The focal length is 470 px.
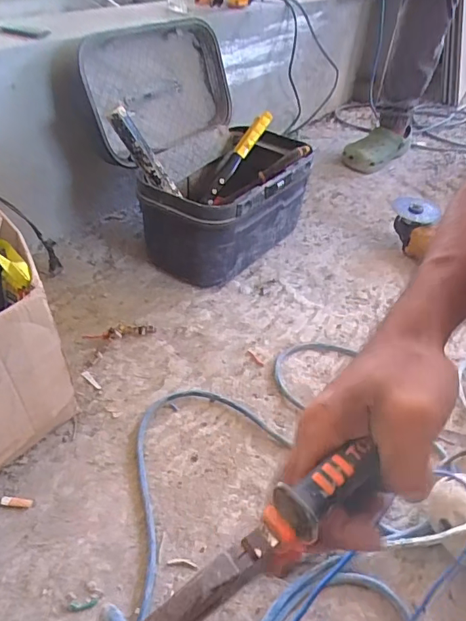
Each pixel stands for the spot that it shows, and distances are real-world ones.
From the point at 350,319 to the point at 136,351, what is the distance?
14.27 inches

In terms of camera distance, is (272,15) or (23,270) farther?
(272,15)

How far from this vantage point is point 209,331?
2.522 ft

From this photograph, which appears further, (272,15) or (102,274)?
(272,15)

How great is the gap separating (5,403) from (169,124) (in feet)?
2.035

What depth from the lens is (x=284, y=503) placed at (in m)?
0.210

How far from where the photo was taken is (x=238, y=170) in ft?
2.993

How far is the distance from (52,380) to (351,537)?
1.391 ft

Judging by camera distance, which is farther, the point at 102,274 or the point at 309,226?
the point at 309,226

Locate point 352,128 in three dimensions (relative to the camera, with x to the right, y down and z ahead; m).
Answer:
(0.342, -0.521, 1.352)

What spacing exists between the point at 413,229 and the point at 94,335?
625 mm

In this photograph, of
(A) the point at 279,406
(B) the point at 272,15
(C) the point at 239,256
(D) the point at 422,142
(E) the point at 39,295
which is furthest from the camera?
(D) the point at 422,142

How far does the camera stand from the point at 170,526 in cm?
53.2

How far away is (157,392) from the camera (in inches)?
26.10

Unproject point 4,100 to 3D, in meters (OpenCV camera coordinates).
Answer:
(-0.347, -0.320, 0.717)

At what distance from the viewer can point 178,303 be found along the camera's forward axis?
0.811 m

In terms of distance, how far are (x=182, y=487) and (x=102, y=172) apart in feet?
2.069

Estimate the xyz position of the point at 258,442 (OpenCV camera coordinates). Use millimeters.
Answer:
(34, 173, 618)

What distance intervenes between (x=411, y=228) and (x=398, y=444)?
777 millimetres

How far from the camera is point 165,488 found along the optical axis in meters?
0.565

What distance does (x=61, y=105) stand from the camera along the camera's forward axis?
768 mm

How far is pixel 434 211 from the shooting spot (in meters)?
0.944

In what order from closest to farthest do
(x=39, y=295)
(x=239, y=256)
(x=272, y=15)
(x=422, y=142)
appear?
(x=39, y=295), (x=239, y=256), (x=272, y=15), (x=422, y=142)
